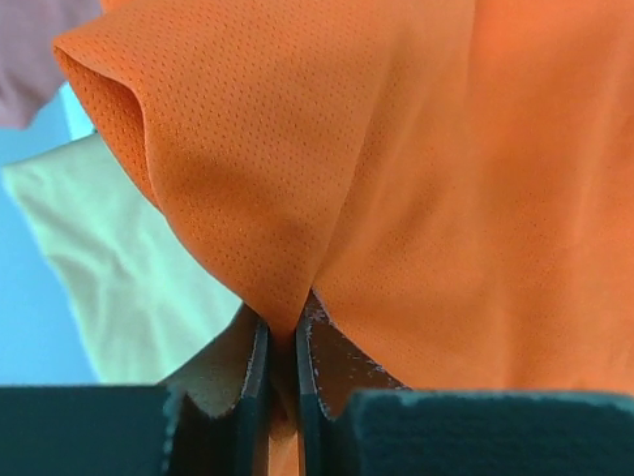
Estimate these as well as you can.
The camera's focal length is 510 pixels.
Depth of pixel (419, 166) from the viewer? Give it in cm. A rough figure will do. 17 cm
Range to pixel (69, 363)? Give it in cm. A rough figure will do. 49 cm
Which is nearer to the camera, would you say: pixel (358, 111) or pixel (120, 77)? pixel (120, 77)
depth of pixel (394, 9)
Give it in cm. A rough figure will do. 14 cm
